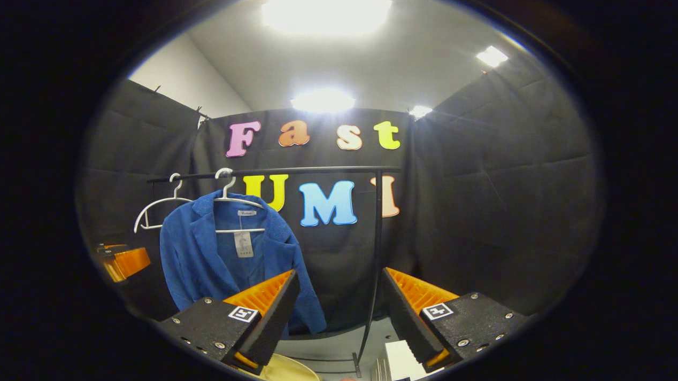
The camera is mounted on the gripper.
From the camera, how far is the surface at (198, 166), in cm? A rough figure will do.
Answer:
roughly 95 cm
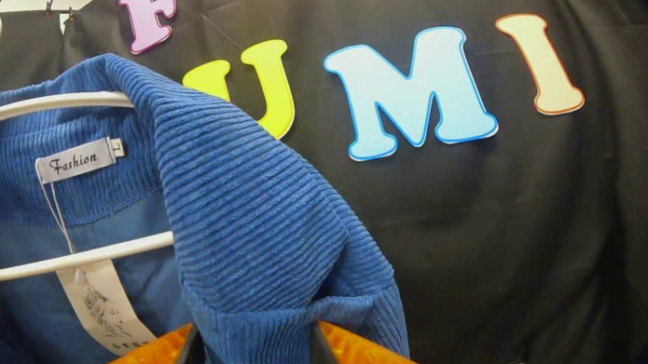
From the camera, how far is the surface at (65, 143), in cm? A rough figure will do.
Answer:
roughly 11 cm
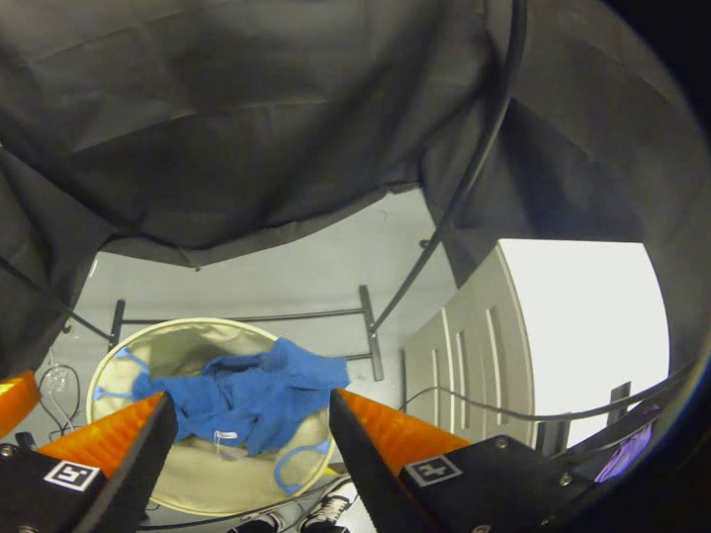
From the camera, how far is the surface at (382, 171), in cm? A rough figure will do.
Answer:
roughly 112 cm
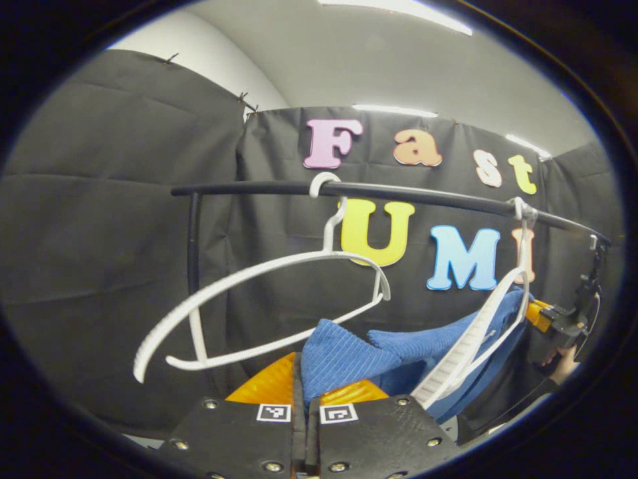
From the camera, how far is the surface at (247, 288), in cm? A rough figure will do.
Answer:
roughly 95 cm
